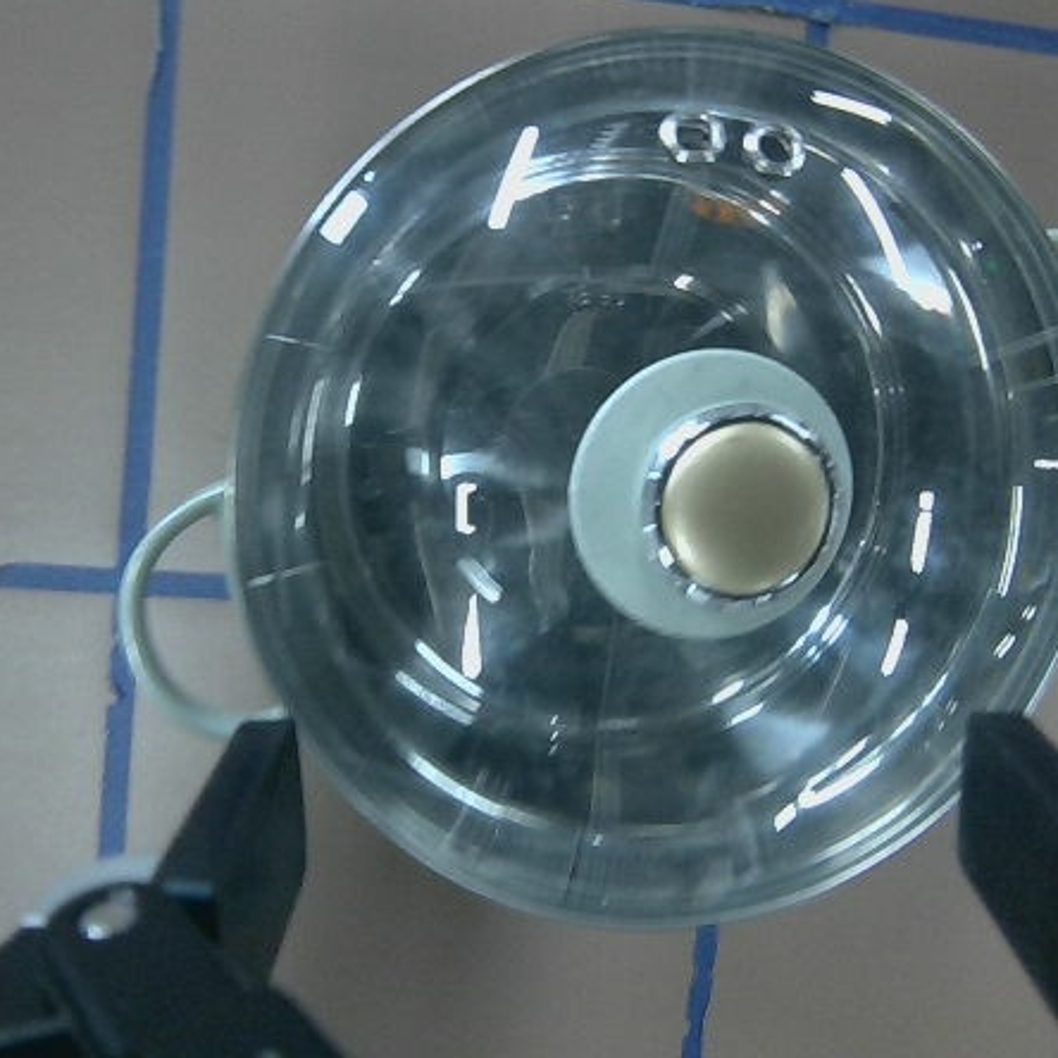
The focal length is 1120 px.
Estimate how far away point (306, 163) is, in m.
0.407
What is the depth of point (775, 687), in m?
0.302
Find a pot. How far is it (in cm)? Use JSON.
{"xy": [658, 492], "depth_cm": 24.1}
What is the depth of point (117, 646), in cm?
41.9
